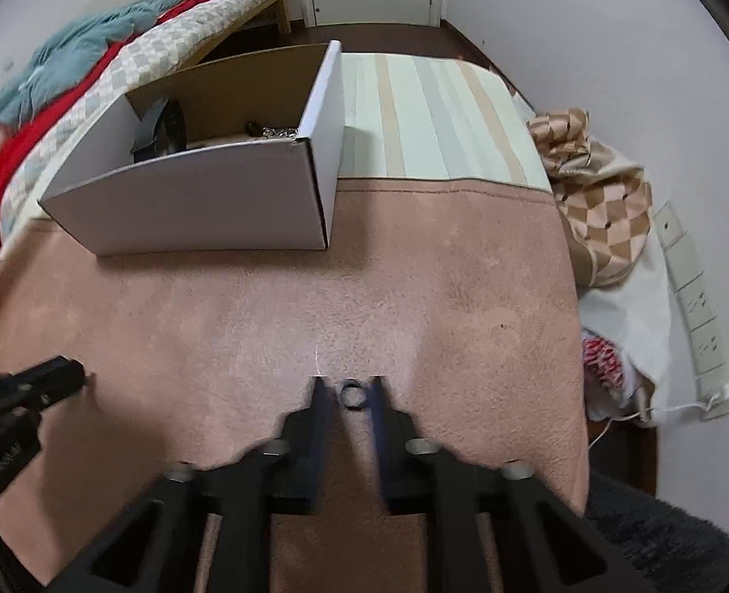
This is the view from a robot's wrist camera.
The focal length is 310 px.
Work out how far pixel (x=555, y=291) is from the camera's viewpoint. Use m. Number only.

0.149

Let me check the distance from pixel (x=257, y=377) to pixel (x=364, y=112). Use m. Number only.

0.209

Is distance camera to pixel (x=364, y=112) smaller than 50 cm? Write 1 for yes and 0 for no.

1

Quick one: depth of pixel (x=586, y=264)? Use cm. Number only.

42.0

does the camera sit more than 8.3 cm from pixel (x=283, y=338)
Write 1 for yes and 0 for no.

1

